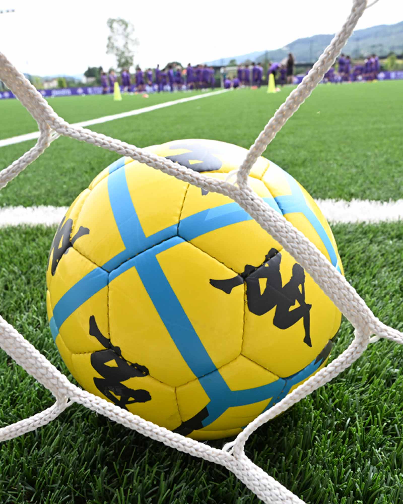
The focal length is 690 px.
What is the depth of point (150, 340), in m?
0.492
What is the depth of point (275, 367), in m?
0.507
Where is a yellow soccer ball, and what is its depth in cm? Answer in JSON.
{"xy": [188, 292], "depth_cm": 48.6}
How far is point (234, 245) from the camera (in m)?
0.497
